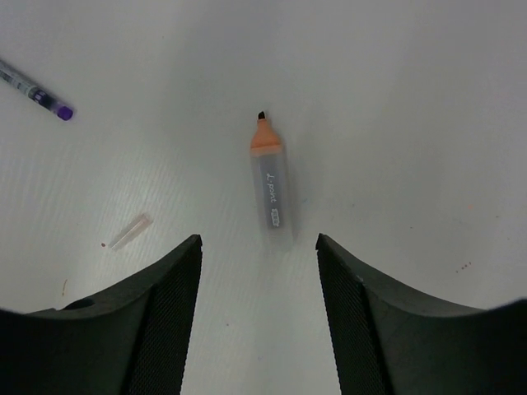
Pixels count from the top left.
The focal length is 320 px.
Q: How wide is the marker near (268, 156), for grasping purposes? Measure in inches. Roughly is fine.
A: approximately 1 in
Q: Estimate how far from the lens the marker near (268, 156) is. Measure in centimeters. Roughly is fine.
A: approximately 24 cm
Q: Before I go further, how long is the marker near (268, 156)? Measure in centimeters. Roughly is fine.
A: approximately 10 cm
